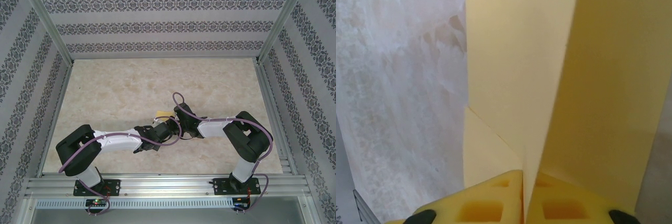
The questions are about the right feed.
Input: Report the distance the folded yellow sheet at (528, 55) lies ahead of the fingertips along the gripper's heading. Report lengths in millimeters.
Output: ~30 millimeters.
